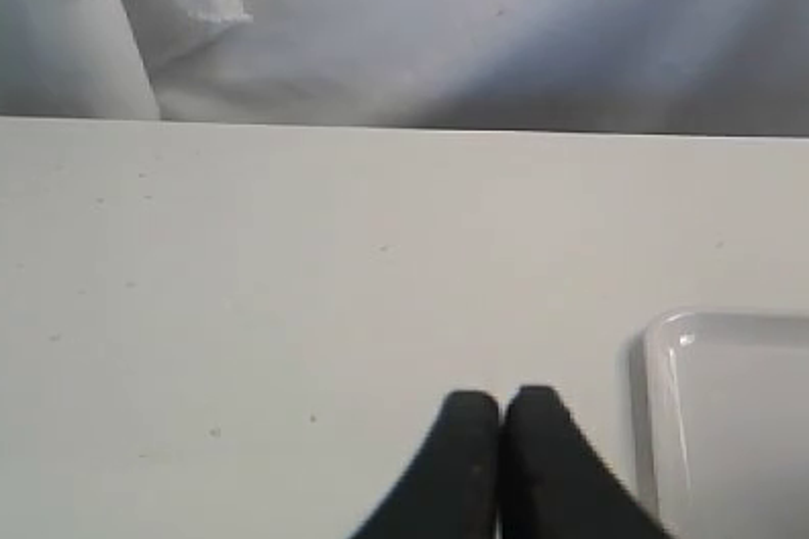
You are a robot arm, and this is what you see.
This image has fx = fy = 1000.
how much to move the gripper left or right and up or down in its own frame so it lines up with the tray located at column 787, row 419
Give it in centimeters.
You'd move 12.8cm right and 16.2cm down.
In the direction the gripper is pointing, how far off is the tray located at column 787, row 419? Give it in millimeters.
Close to 287mm.
